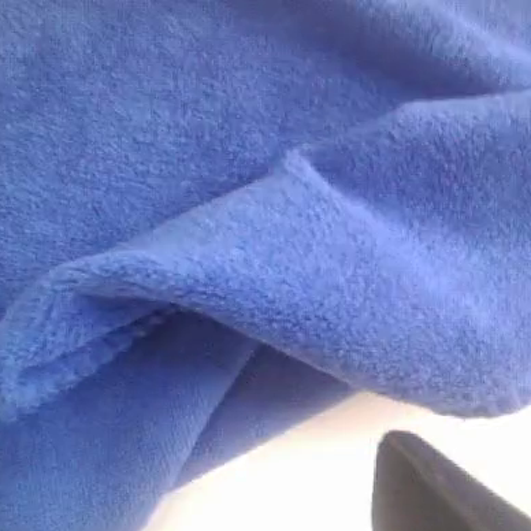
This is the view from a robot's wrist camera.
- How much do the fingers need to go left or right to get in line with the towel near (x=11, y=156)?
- Left 4.0 centimeters
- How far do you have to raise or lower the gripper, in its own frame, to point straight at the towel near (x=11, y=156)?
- Up 4.6 centimeters
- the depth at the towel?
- 16.8 centimeters
